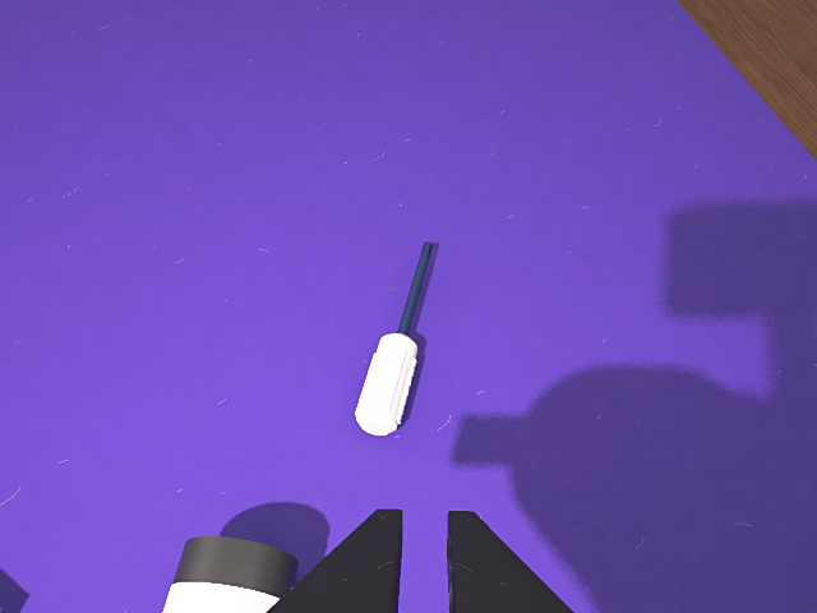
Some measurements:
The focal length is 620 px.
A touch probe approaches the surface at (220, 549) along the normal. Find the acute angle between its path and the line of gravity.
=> 6°
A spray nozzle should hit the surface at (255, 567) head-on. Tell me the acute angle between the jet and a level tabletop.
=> 59°
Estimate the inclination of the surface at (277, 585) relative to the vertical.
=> 31°
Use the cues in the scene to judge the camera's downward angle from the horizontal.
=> 54°
